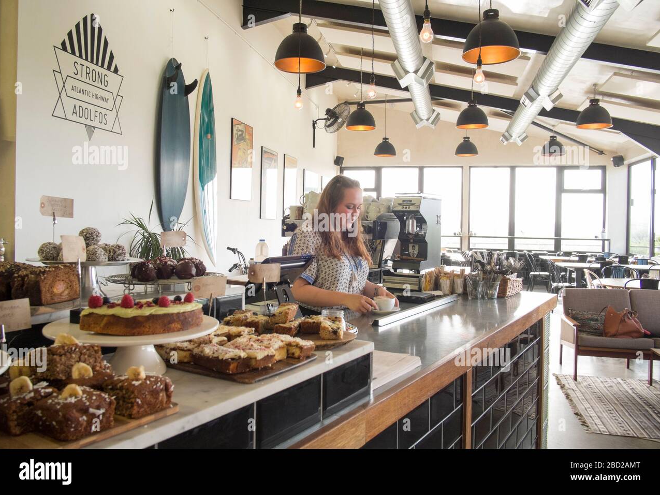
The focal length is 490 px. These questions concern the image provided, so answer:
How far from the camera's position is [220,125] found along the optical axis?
20.5 ft

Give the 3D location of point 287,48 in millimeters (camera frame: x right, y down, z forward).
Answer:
(-344, -1615, 3965)

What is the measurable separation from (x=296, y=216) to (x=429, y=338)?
3.57 m

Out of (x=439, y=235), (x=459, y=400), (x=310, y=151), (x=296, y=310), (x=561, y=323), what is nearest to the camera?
(x=296, y=310)

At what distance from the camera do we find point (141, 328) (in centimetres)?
111

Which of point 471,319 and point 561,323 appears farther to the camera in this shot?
point 561,323

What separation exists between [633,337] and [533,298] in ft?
6.79

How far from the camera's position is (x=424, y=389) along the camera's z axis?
156cm

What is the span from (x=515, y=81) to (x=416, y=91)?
6.29 ft

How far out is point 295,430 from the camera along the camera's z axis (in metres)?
1.06

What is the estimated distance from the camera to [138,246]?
4.60m

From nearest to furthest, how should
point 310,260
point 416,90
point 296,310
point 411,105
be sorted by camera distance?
point 296,310
point 310,260
point 416,90
point 411,105

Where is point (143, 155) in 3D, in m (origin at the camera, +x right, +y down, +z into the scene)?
(-1.81, -0.90, 4.73)

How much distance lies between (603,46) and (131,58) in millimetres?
5436

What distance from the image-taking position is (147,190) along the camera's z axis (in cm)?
484

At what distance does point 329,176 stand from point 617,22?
747 centimetres

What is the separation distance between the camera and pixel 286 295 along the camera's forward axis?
194 cm

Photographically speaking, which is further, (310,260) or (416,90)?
(416,90)

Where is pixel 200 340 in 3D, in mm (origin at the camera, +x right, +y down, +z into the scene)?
(-333, 238, 1252)

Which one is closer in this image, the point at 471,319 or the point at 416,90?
the point at 471,319

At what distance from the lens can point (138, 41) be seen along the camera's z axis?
15.1ft

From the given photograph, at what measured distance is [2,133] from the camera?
337 cm

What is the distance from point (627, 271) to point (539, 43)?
205 inches
